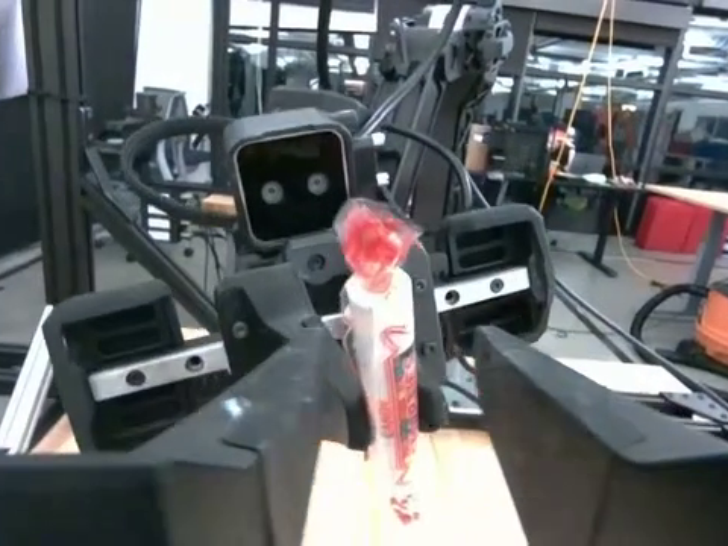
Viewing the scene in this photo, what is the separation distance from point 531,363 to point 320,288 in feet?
0.37

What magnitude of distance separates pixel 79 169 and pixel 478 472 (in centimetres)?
46.9

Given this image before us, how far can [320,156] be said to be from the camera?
193 millimetres

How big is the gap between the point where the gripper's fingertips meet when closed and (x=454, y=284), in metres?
0.09

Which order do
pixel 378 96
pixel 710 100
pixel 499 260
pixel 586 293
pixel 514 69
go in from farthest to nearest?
1. pixel 710 100
2. pixel 514 69
3. pixel 586 293
4. pixel 378 96
5. pixel 499 260

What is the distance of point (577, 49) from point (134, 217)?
4.41m

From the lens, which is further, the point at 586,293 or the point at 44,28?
the point at 586,293

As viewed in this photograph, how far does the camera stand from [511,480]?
0.09 meters

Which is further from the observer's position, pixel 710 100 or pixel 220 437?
pixel 710 100

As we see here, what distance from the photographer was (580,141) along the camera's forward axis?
415.8 centimetres

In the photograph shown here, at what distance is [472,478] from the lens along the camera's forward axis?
467 millimetres

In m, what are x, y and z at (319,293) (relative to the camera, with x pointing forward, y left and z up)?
(0.190, 0.017, -0.008)

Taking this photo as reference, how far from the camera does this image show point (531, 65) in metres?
3.98

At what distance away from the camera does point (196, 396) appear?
0.18 metres

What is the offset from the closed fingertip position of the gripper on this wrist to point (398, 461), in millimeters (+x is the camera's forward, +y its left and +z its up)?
(9, 3, -28)

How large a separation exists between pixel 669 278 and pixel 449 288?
14.618ft

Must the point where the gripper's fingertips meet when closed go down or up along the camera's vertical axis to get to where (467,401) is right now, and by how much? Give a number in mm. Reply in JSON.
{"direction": "down", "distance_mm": 125}

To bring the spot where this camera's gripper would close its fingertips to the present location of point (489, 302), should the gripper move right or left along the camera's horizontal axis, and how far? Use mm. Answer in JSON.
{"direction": "right", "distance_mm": 41}

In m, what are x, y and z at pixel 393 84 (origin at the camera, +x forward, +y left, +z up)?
(0.365, -0.022, 0.140)

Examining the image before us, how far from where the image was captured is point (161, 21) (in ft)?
7.56

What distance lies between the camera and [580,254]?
177.21 inches

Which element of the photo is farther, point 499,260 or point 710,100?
point 710,100

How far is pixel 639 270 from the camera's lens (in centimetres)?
410.5

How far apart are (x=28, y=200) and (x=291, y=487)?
12.819 ft

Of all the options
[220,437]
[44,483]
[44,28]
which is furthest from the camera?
[44,28]

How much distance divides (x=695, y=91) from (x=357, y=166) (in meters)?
5.39

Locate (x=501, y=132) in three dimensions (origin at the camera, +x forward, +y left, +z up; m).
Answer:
(3.813, -1.067, 1.091)
